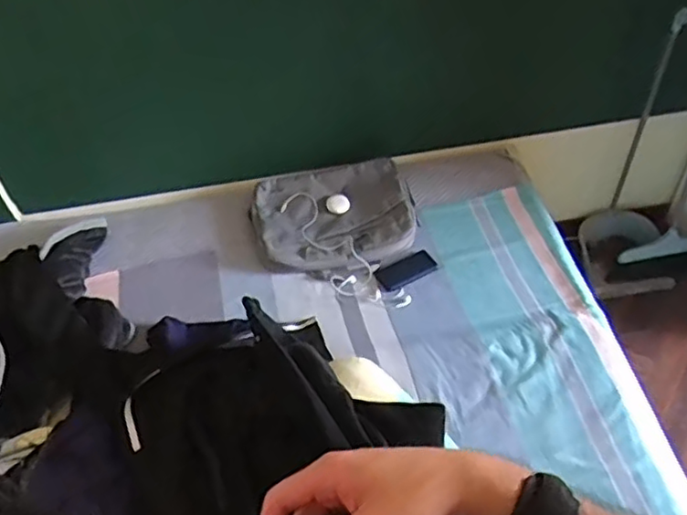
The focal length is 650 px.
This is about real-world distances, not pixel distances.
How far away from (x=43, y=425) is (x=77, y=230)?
0.60 meters

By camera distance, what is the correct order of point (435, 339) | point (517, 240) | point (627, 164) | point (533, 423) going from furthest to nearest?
point (627, 164) > point (517, 240) > point (435, 339) > point (533, 423)

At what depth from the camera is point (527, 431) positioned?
1.31 m

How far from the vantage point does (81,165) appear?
6.871 ft

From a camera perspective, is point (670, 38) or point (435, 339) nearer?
point (435, 339)

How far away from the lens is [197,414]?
3.706 ft

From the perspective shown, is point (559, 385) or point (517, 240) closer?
point (559, 385)

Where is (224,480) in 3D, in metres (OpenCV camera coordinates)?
(-0.190, 0.356, 1.037)

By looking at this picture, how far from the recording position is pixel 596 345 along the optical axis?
4.776ft

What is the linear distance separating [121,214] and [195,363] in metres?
0.71

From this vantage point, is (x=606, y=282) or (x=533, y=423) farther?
(x=606, y=282)

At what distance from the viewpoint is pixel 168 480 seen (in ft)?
3.48

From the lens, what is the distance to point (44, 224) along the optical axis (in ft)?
6.16

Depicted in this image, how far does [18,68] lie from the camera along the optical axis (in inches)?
71.25

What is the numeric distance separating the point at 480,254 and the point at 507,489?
129.4 cm

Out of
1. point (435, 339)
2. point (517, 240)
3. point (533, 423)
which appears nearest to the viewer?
point (533, 423)

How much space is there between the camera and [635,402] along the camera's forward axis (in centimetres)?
134.6

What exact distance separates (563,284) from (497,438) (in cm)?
48.8

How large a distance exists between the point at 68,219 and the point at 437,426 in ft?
4.37

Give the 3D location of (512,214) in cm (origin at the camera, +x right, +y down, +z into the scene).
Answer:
(48.3, -12.4, 186.1)

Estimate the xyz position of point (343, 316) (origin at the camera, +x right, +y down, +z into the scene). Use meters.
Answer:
(0.001, 0.143, 1.573)

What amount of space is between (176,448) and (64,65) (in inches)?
52.40

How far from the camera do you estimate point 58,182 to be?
209.8cm
